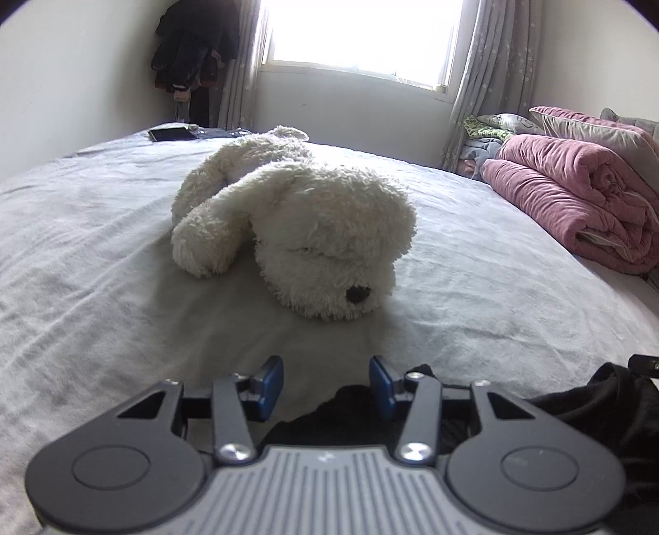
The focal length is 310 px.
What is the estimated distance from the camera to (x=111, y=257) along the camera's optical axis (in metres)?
0.243

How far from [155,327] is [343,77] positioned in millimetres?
2267

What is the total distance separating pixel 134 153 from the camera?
2.351 feet

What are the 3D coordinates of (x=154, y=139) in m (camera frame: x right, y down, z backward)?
(-0.651, -0.575, -0.945)

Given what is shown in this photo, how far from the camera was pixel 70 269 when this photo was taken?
0.214 meters

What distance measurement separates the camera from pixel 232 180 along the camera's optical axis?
1.009 ft

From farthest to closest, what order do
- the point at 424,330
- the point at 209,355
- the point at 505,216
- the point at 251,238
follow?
the point at 505,216 > the point at 251,238 > the point at 424,330 > the point at 209,355

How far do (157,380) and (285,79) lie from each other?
234.5cm

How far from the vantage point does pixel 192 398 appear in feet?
0.290

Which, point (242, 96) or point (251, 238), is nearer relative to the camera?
point (251, 238)

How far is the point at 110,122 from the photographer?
1.323 meters

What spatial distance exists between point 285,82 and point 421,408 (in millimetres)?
2395

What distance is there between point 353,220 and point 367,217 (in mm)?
11

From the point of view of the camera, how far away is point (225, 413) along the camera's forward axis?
2.97 inches

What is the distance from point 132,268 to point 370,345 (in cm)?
21.1

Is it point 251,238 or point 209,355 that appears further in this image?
point 251,238

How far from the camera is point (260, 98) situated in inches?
76.69

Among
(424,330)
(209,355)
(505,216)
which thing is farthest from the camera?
(505,216)

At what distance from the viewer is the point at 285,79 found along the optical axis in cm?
186.1

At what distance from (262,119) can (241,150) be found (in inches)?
82.19

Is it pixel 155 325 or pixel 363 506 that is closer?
pixel 363 506

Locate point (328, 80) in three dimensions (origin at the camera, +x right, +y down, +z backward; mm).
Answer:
(27, -1507, -1842)

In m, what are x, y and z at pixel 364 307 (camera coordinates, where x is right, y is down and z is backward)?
(0.030, 0.014, -0.236)
